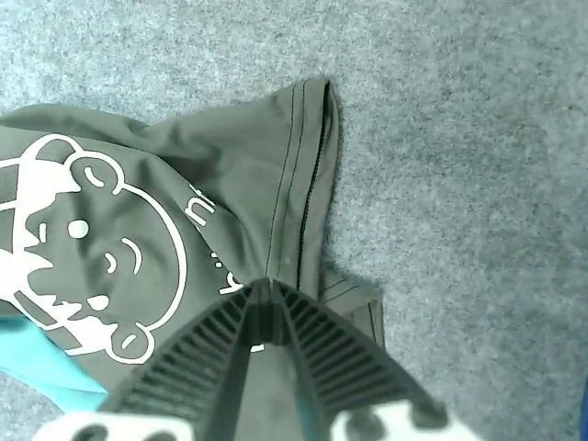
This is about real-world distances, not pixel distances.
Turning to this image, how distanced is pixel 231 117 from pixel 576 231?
21.2 cm

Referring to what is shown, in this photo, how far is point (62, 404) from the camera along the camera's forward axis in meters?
0.259

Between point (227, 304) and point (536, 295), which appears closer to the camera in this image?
point (227, 304)

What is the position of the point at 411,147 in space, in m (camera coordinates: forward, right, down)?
(0.245, 0.070, -0.044)

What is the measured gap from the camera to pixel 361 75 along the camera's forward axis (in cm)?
24.2

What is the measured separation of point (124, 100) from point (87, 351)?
14.9 centimetres

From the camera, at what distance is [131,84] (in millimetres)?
251

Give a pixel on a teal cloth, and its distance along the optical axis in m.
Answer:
(28, 359), 0.235 m

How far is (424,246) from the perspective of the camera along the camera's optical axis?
0.820 ft

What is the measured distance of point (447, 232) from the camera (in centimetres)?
24.8

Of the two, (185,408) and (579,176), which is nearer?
(185,408)

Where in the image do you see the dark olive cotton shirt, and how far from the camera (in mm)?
(231, 175), 241 mm

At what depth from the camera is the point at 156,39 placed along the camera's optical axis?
0.813ft

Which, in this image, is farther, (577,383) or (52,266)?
(577,383)

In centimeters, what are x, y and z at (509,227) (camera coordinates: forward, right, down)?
(24.6, 12.8, 0.4)

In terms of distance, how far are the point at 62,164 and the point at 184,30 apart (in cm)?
10.6

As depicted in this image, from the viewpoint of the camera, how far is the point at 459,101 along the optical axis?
0.241 m

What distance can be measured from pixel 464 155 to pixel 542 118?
0.048 meters

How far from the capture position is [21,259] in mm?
208
